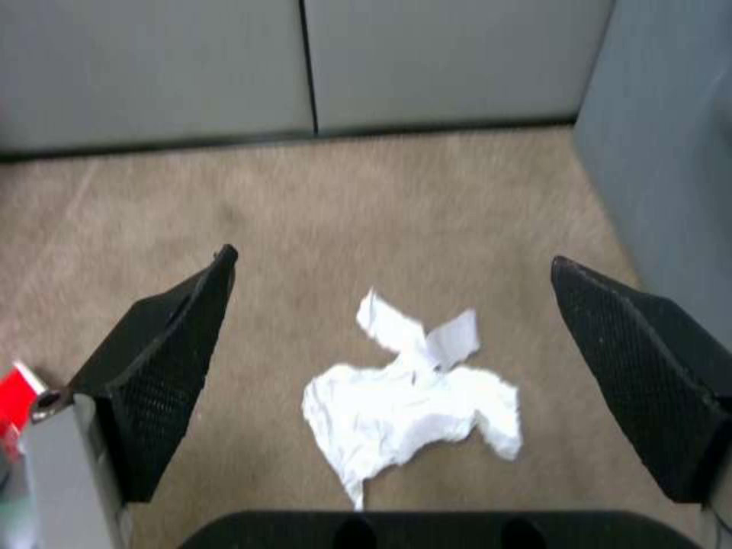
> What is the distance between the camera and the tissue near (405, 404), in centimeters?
34 centimeters
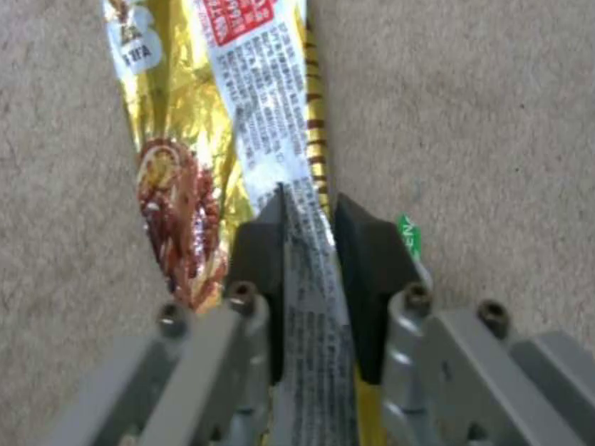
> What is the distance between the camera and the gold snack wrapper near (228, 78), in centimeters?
13 centimeters
